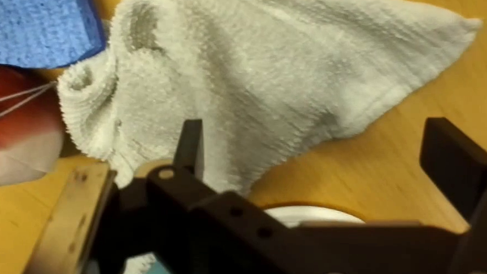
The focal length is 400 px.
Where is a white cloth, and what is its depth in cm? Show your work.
Pixel: (283, 57)
Edge pixels: (69, 68), (405, 96)
Span in the image = sqrt((405 - 69)^2 + (96 - 68)^2) = 337 px
Real span ≈ 20.7 cm
Depth = focal length * real span / span in the image = 400 * 20.7 / 337 = 24.6 cm
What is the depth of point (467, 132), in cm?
28.1
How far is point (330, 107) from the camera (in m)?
0.261
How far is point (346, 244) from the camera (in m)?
0.088
